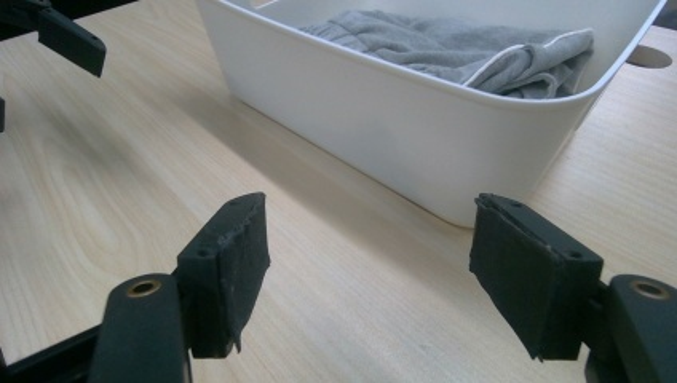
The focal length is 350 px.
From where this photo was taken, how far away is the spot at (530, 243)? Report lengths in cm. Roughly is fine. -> about 7 cm
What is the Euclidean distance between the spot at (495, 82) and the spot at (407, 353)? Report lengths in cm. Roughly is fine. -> about 17 cm
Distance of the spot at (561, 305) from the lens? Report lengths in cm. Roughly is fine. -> about 7 cm
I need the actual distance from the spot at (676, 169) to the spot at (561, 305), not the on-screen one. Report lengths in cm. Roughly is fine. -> about 25 cm
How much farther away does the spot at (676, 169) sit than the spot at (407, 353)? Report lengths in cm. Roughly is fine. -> about 7 cm
